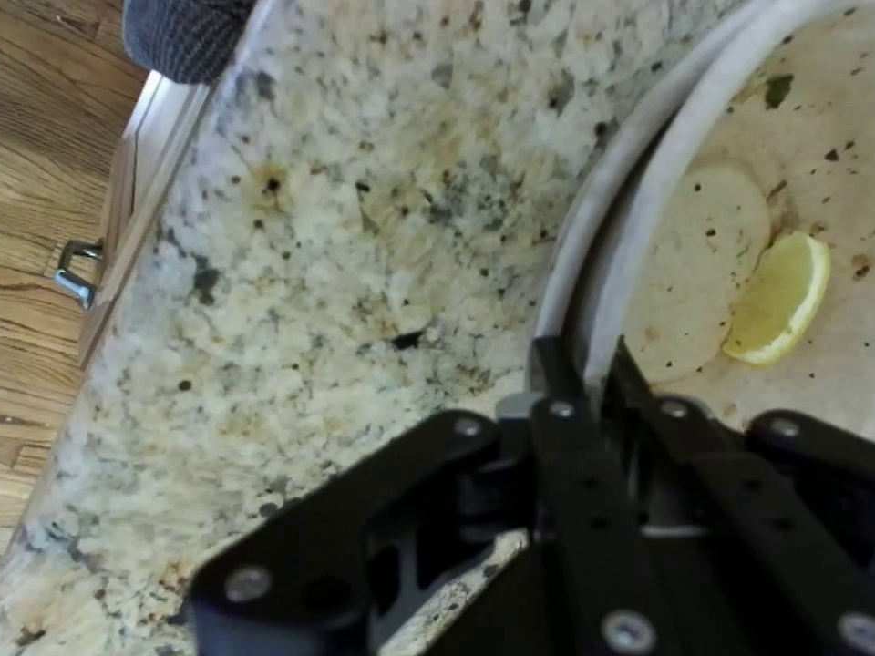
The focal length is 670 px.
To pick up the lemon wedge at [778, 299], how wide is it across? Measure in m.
0.028 meters
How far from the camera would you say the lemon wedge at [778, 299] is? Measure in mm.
263 millimeters
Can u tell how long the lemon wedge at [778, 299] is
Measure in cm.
5.4 centimeters
